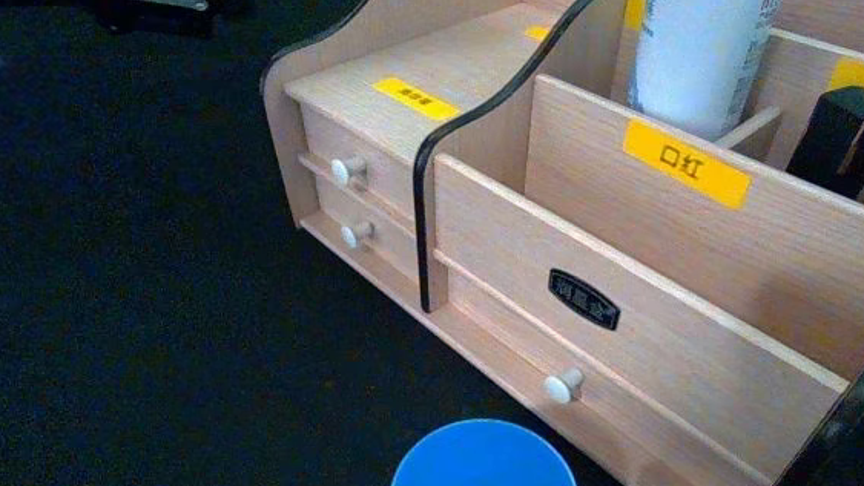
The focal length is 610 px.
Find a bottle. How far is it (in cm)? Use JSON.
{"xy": [711, 11], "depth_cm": 19.8}
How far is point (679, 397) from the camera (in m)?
0.199
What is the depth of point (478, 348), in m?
0.277
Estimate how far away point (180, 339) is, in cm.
29.1
